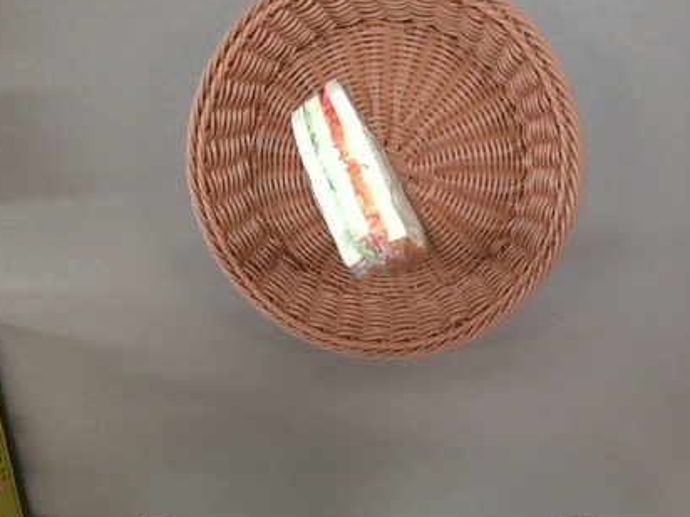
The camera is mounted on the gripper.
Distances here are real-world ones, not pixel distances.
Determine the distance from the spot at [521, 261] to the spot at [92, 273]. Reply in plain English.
Around 36.9 centimetres.
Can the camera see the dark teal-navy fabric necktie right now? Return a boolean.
false
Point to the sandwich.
[359, 181]
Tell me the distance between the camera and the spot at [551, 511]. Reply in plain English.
That's 59.8 centimetres.
